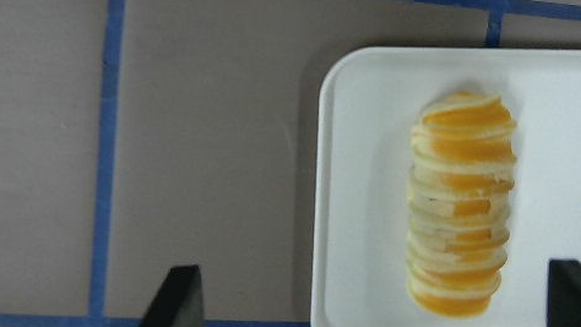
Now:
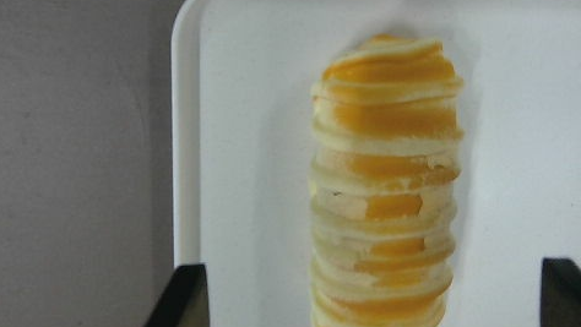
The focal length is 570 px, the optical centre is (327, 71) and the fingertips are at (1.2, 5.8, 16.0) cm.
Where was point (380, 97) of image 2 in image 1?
[465, 135]
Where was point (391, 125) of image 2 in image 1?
[472, 154]
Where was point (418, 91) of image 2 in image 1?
[488, 131]
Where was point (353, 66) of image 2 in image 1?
[445, 115]
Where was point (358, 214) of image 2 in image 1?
[447, 213]
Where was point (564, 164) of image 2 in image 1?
out of view
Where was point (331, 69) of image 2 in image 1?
[429, 116]
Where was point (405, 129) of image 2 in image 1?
[480, 156]
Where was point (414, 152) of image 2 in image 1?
[486, 171]
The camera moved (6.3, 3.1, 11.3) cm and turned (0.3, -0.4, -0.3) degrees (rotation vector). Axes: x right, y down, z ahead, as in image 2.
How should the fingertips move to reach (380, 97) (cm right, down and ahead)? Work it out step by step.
Match in image 1: (465, 135)
Lens distortion: small
With the camera's turn undone = (465, 135) rotated by (-0.3, 0.4, 0.3) degrees = (469, 139)
Parallax in x = 469 - 380 = 89 px
Pixels from centre = 469 - 327 = 142 px
Depth = (focal length * move right - pixels from centre * move ahead) / parallax = (570 * 6.3 - 142 * 11.3) / 89 = (3591 - 1604.6) / 89 = 1986.4 / 89 = 22.3 cm
Right of the camera = (x - centre x) * depth / focal length = (380 - 327) * 22.3 / 570 = 2.1 cm
Down from the camera = (y - centre y) * depth / focal length = (97 - 71) * 22.3 / 570 = 1.0 cm
From the fingertips = (right, down, depth) - fingertips = (2.1, 1.0, 22.3) - (1.2, 5.8, 16.0) = (0.9, -4.8, 6.3) cm
Between the fingers? no
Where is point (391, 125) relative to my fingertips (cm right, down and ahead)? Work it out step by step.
Match in image 1: (472, 154)
Lens distortion: small
With the camera's turn undone = (472, 154) rotated by (-0.3, 0.4, 0.3) degrees = (476, 158)
Parallax in x = 476 - 391 = 85 px
Pixels from centre = 476 - 327 = 149 px
Depth = (focal length * move right - pixels from centre * move ahead) / parallax = (570 * 6.3 - 149 * 11.3) / 85 = (3591 - 1683.7) / 85 = 1907.3 / 85 = 22.4 cm
Right of the camera = (x - centre x) * depth / focal length = (391 - 327) * 22.4 / 570 = 2.5 cm
Down from the camera = (y - centre y) * depth / focal length = (125 - 71) * 22.4 / 570 = 2.1 cm
From the fingertips = (right, down, depth) - fingertips = (2.5, 2.1, 22.4) - (1.2, 5.8, 16.0) = (1.3, -3.7, 6.4) cm
Between the fingers? no
